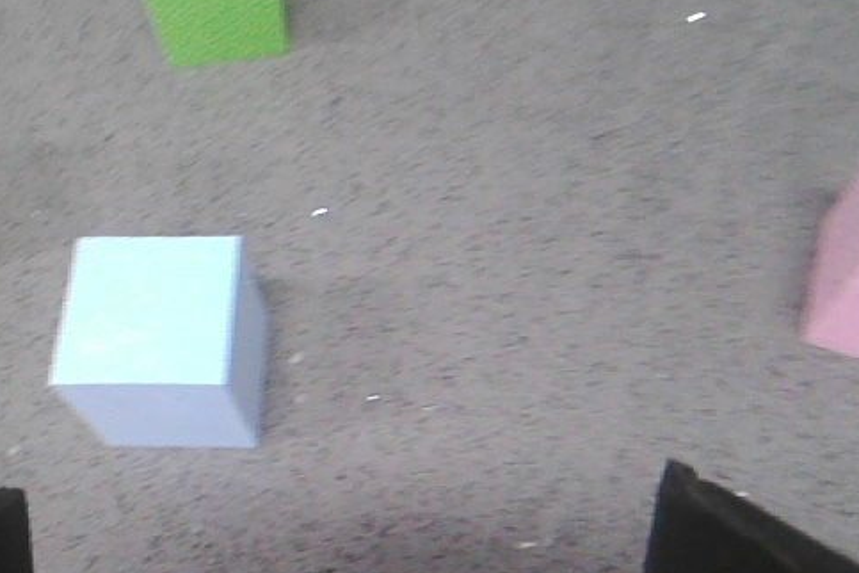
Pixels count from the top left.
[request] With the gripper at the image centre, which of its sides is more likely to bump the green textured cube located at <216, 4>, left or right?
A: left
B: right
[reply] A
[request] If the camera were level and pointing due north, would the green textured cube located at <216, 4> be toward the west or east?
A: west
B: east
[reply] A
